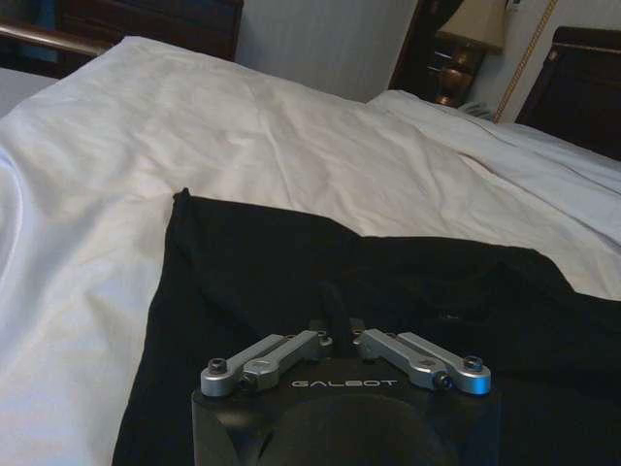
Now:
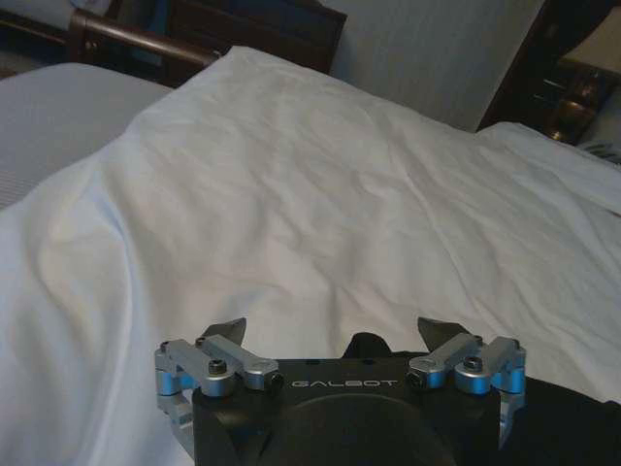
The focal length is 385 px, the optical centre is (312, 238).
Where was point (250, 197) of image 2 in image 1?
[122, 146]
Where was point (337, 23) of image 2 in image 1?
[234, 9]
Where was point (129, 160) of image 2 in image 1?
[17, 126]
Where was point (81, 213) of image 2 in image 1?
out of view
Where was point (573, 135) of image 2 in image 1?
[458, 98]
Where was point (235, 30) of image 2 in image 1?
[133, 21]
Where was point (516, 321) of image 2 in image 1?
[325, 211]
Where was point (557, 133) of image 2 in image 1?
[444, 98]
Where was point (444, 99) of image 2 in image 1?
[350, 76]
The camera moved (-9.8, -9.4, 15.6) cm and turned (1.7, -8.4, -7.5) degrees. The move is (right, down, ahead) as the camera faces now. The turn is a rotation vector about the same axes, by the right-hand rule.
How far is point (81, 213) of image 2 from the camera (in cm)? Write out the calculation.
Match in image 1: out of view, so can't triangulate
Depth ≈ 28.4 cm
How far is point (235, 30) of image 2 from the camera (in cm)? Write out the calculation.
Match in image 1: (133, 21)
Lens distortion: small
Corrected for the turn = (133, 21) rotated by (-1.7, 8.4, 7.5) degrees = (226, 29)
Shift in x = 226 - 235 = -9 px, too small to triangulate
Depth ≈ 254.8 cm
